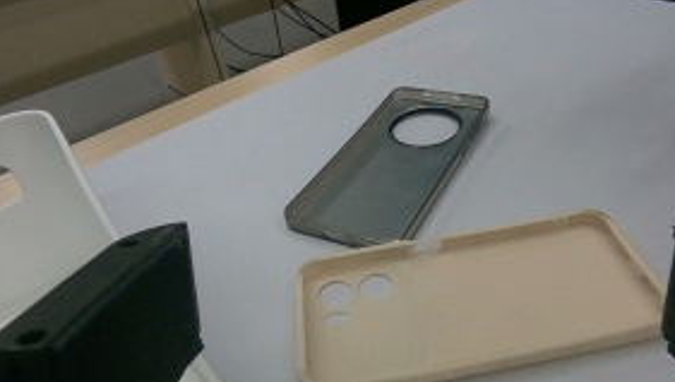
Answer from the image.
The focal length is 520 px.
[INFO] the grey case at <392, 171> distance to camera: 0.348 meters
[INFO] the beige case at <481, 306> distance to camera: 0.246 meters
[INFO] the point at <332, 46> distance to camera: 0.604 meters
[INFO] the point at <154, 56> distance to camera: 2.273 meters
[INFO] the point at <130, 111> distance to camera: 2.153 meters
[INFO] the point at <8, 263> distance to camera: 0.294 meters
